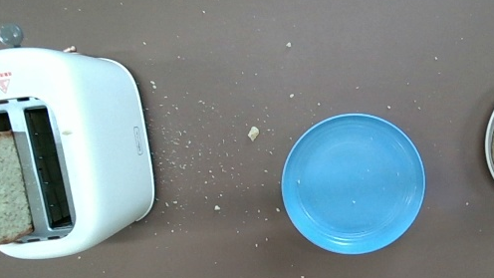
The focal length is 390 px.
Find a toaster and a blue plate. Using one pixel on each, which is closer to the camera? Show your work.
Toaster: at (71, 109), depth ≈ 38.6 cm
Blue plate: at (354, 180), depth ≈ 54.8 cm
Comparison: 38.6 < 54.8
Closer: toaster
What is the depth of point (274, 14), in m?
0.523
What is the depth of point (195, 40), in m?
0.529
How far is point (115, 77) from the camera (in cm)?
47.8
